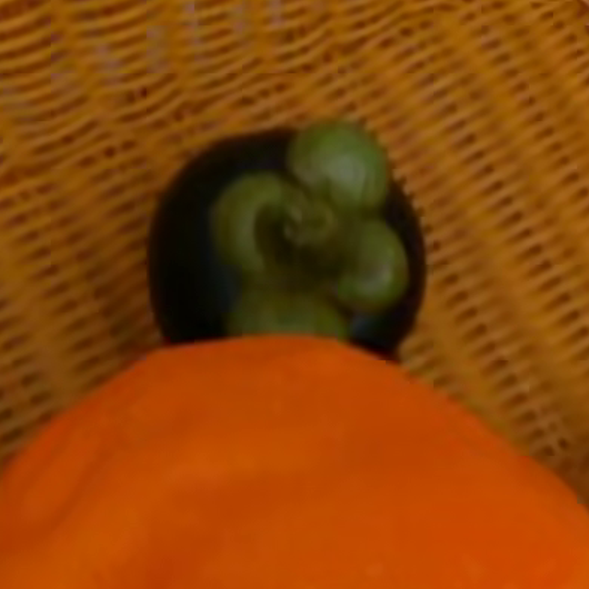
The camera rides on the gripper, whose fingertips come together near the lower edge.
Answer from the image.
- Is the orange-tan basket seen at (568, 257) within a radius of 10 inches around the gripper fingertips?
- Yes
